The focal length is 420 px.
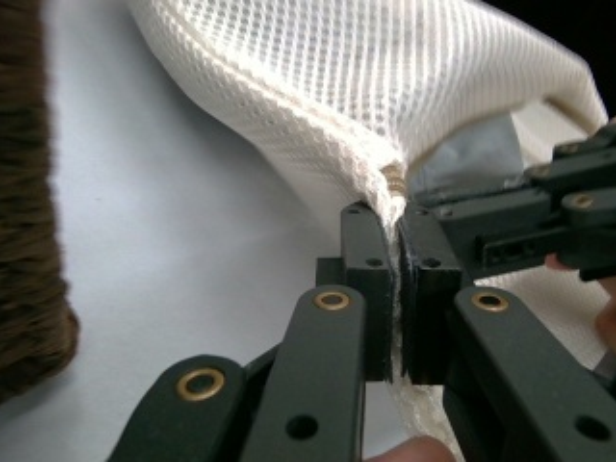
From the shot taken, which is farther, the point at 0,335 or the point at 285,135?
the point at 285,135

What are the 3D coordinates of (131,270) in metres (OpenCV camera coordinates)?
(-0.053, 0.012, 0.131)

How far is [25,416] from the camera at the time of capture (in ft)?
0.328

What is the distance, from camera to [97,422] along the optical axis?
10.4 centimetres

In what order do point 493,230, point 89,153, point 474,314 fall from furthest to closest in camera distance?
point 89,153 → point 493,230 → point 474,314

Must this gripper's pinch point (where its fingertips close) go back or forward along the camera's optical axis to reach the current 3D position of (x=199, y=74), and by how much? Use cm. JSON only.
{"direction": "forward", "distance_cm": 3.0}

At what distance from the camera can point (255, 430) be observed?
48 mm

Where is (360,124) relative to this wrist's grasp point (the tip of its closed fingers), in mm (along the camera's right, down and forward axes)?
(-4, -32, 5)

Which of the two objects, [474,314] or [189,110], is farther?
[189,110]

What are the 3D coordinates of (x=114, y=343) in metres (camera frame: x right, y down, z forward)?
(-0.052, 0.030, 0.116)

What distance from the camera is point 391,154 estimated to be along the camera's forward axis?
0.108 metres

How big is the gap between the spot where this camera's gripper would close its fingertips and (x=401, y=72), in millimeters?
62

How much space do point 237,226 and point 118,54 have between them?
0.106 m

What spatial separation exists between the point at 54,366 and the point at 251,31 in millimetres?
120

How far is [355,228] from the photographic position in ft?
0.307

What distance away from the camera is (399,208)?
10.1cm

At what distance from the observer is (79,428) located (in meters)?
0.102

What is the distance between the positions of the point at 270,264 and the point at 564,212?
0.094 m

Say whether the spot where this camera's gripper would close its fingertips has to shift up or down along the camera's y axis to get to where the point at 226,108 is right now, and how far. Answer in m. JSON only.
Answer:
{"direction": "up", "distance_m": 0.042}

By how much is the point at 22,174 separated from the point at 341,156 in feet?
0.215

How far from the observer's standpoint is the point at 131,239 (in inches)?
5.44

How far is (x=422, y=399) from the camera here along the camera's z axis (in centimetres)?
9.3

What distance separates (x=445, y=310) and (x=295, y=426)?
40 mm

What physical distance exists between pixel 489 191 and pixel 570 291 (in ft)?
0.339

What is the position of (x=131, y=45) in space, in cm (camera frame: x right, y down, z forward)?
(-8.3, -8.8, 20.5)

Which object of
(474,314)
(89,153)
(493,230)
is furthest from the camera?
(89,153)

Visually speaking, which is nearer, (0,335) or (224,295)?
(0,335)
